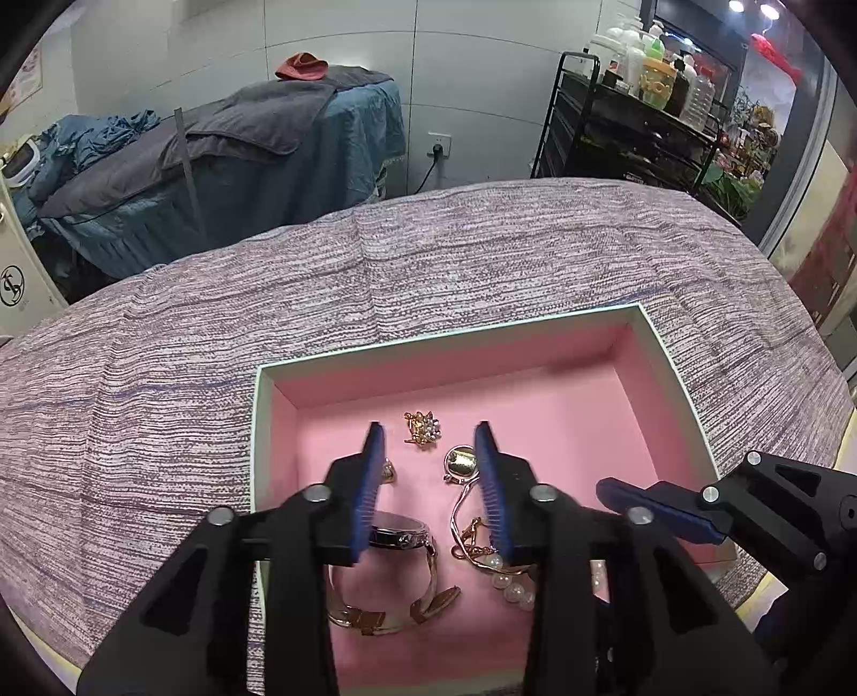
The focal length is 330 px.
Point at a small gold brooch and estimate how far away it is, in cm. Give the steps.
Position in the image: (422, 429)
Opposite edges: (422, 411), (423, 446)
Apparent size = √((423 - 422)² + (446 - 411)²) = 35 px
Physical size ≈ 1.7 cm
Depth = focal length × physical size / apparent size = 330 × 1.7 / 35 = 16.0 cm
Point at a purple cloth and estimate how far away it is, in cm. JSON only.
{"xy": [375, 268], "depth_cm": 23.2}
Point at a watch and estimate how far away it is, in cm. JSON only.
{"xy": [399, 536], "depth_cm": 10.7}
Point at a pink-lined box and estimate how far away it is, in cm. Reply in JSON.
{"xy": [445, 338], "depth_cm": 14.2}
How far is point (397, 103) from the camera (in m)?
0.741
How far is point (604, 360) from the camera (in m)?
0.183
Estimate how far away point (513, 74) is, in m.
0.790
